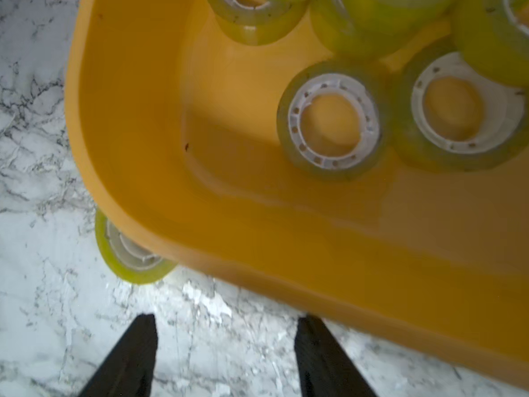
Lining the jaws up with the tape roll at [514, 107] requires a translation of 10.5 cm right and 5.7 cm up.
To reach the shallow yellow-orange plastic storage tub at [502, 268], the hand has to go right.
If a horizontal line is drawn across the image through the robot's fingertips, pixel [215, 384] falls below it.
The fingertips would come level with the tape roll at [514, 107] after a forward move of 4.6 cm.
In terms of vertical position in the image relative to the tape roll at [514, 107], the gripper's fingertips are further down.
